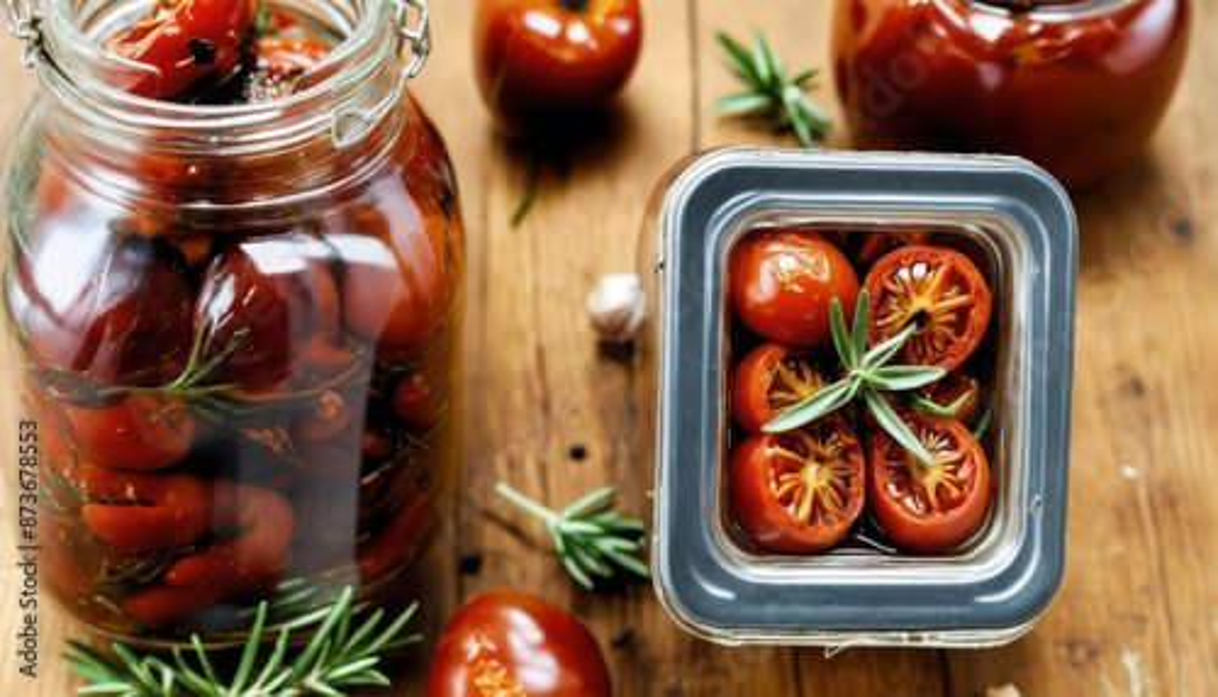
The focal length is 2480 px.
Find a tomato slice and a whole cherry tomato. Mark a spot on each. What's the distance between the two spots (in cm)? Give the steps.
Tomato slice: pixel (800, 486), depth ≈ 63.4 cm
Whole cherry tomato: pixel (266, 308), depth ≈ 61.3 cm
Difference across the image ≈ 14.1 cm
Depth difference = 63.4 - 61.3 = 2.1 cm
Total distance = sqrt(difference across the image^2 + depth difference^2) = sqrt(14.1^2 + 2.1^2) = 14.3 cm
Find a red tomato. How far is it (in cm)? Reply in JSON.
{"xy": [103, 310], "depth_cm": 61.3}
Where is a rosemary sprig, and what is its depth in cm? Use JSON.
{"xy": [865, 378], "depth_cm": 62.9}
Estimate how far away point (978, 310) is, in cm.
64.2
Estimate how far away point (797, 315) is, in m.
0.635
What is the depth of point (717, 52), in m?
0.807
